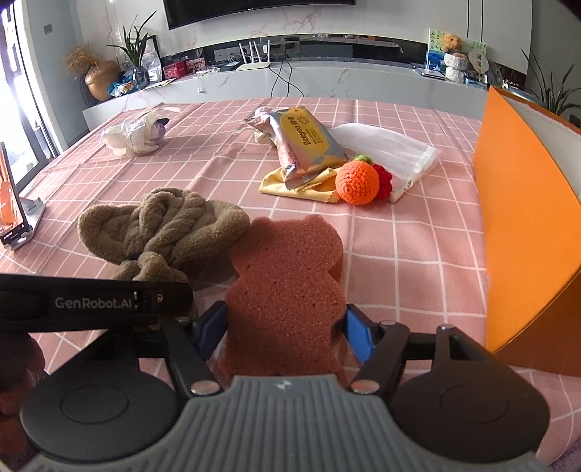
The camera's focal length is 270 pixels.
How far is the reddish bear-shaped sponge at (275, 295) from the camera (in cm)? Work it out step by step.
True size ≈ 5.9 cm
Opposite edges: (227, 293), (345, 299)
Size in the image = sqrt((345 - 227)^2 + (299 - 293)^2) = 118 px
Depth = focal length * true size / size in the image = 270 * 5.9 / 118 = 13.5 cm
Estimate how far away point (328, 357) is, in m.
0.111
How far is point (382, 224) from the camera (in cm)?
23.3
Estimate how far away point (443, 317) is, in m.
0.164
